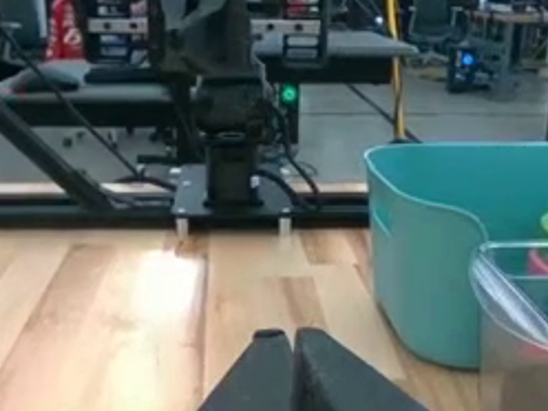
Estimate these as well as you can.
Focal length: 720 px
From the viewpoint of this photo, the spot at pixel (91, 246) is 71 cm away.
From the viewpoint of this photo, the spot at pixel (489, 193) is 62 cm away.
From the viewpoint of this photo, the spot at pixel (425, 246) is 46 cm away.
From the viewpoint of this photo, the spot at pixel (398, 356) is 50 cm away.
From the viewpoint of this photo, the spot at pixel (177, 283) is 62 cm away.
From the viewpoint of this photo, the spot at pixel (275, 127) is 74 cm away.
